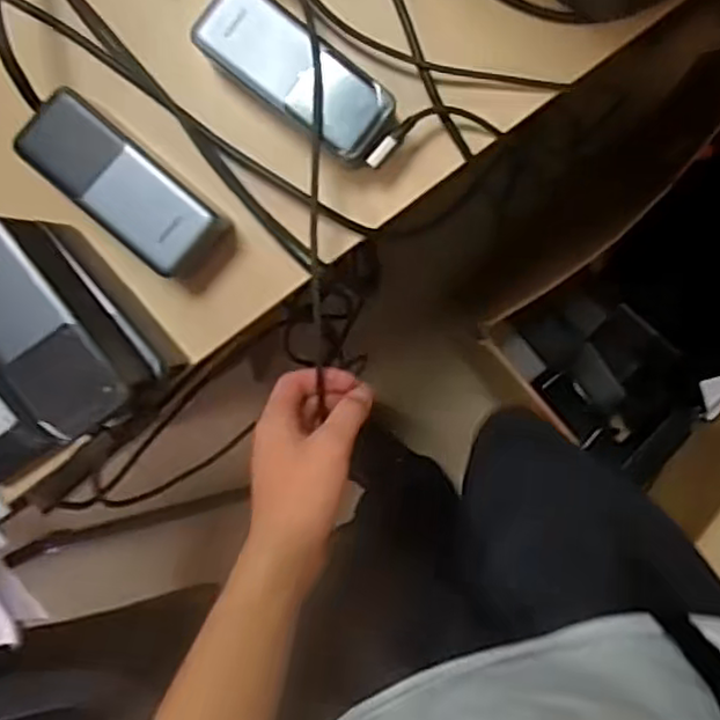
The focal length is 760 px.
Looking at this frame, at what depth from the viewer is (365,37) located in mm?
503

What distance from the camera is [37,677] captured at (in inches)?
35.05

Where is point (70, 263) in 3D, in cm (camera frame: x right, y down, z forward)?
(-18.1, -6.1, 49.0)

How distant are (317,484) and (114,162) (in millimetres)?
232

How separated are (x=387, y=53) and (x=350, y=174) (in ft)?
0.280

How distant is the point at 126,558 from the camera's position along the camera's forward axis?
140.4 cm

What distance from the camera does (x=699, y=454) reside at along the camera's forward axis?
3.597ft

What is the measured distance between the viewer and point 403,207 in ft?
1.753

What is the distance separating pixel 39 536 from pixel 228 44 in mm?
1054

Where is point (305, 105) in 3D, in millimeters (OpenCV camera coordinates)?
(-34, -159, 468)

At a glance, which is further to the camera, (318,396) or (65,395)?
(318,396)

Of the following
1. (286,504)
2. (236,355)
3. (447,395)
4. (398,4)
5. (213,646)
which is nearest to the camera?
(213,646)

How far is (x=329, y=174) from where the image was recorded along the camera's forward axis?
52.1 cm

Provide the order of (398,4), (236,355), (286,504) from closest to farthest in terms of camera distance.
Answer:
1. (286,504)
2. (398,4)
3. (236,355)

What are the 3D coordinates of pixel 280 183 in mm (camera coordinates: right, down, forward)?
(-54, -122, 522)

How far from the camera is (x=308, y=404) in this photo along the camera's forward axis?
1.742 ft

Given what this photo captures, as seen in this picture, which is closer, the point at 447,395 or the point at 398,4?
the point at 398,4

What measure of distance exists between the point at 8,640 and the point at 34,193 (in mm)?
305

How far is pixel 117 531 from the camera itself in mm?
1394

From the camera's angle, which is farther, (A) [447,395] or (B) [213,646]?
(A) [447,395]

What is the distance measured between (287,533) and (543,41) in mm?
364

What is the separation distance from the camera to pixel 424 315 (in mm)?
1074

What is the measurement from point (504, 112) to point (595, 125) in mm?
510
